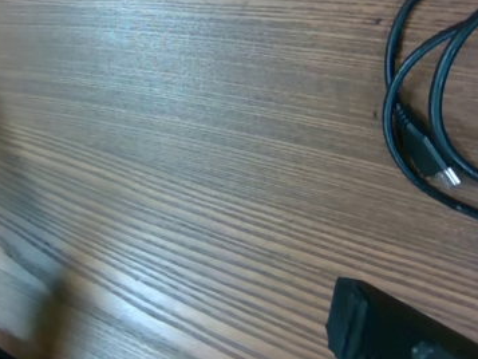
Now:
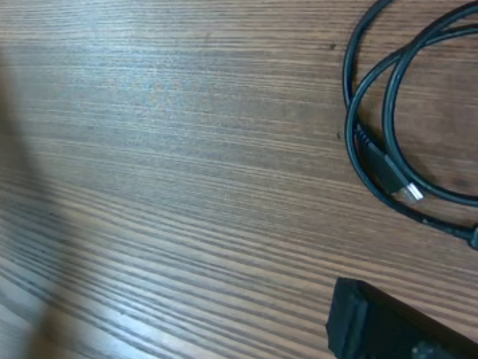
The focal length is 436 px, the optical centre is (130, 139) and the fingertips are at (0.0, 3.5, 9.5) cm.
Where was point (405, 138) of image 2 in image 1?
[447, 122]
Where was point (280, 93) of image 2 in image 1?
[317, 67]
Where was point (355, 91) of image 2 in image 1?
[398, 70]
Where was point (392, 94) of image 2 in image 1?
[442, 77]
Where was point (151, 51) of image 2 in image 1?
[185, 17]
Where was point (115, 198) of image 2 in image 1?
[137, 165]
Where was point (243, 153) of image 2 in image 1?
[272, 127]
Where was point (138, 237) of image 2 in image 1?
[158, 205]
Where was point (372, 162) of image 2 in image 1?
[409, 144]
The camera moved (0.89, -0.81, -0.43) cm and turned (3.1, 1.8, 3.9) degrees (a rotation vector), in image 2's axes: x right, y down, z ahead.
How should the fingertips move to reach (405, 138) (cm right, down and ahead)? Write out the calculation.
In image 1: (447, 122)
Lens distortion: small
Without the rotation = (447, 122) rotated by (-3.1, -1.8, -3.9) degrees = (425, 125)
Parallax in x = 425 − 405 = 20 px
Pixels from centre = 425 − 130 = 295 px
Depth = (focal length × move right − pixels from centre × move ahead) ÷ parallax = (436 × 0.89 − 295 × (-0.43)) ÷ 20 = (388.04 − (-126.85)) ÷ 20 = 514.89 ÷ 20 = 25.7 cm
Right of the camera = (x − centre x) × depth ÷ focal length = (405 − 130) × 25.7 ÷ 436 = 16.2 cm
Down from the camera = (y − centre y) × depth ÷ focal length = (138 − 139) × 25.7 ÷ 436 = -0.1 cm
Offset = (right, down, depth) − fingertips = (16.2, -0.1, 25.7) − (0.0, 3.5, 9.5) = (16.2, -3.6, 16.2) cm
Would the fingertips close on that exact spot? no
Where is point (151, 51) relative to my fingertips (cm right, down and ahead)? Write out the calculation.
In image 1: (185, 17)
Lens distortion: small
Without the rotation = (185, 17) rotated by (-3.1, -1.8, -3.9) degrees = (163, 39)
Parallax in x = 163 − 151 = 12 px
Pixels from centre = 163 − 130 = 33 px
Depth = (focal length × move right − pixels from centre × move ahead) ÷ parallax = (436 × 0.89 − 33 × (-0.43)) ÷ 12 = (388.04 − (-14.19)) ÷ 12 = 402.23 ÷ 12 = 33.5 cm
Right of the camera = (x − centre x) × depth ÷ focal length = (151 − 130) × 33.5 ÷ 436 = 1.6 cm
Down from the camera = (y − centre y) × depth ÷ focal length = (51 − 139) × 33.5 ÷ 436 = -6.8 cm
Offset = (right, down, depth) − fingertips = (1.6, -6.8, 33.5) − (0.0, 3.5, 9.5) = (1.6, -10.3, 24.0) cm
Would the fingertips close on that exact spot? no
